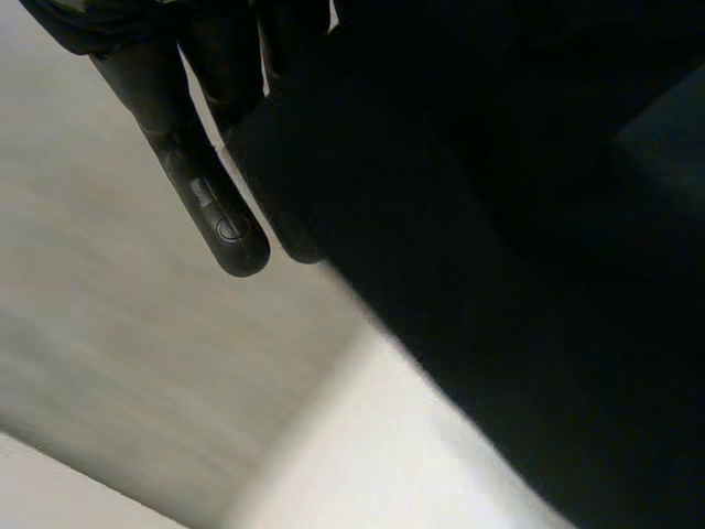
Prompt: What's the range from the camera to the surface at (22,53)?
A: 29.8 cm
B: 17.2 cm
C: 9.9 cm
D: 51.7 cm
Response: D

Prompt: Distance of the surface at (315,475) relative to the surface at (373,334)?
A: 20.5 cm
B: 35.1 cm
Response: A

Prompt: What's the camera's distance to the surface at (315,475)?
A: 92.3 cm
B: 55.0 cm
Response: B

Prompt: So is the surface at (151,445) further from the camera than 130 cm, would you say?
A: Yes
B: No
Response: B

Prompt: If I'm looking through this camera, how far away is the surface at (115,180)?
A: 55.1 cm
B: 93.9 cm
C: 32.4 cm
D: 19.0 cm
Response: A

